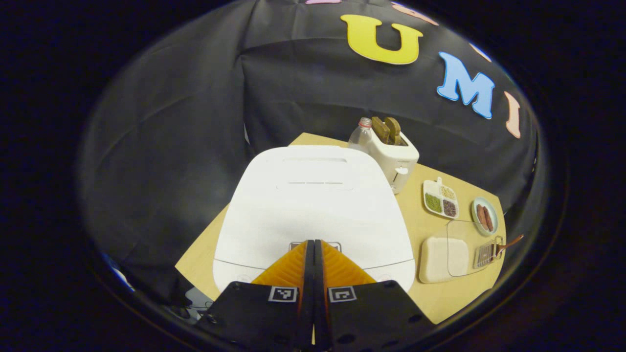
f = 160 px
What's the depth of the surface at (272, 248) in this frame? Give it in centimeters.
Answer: 14.8
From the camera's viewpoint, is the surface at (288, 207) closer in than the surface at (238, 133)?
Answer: yes
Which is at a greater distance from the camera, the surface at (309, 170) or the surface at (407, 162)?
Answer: surface at (407, 162)
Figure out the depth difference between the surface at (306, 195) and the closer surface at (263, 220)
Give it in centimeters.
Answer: 3.4
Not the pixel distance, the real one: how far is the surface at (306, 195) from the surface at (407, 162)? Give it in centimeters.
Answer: 31.7
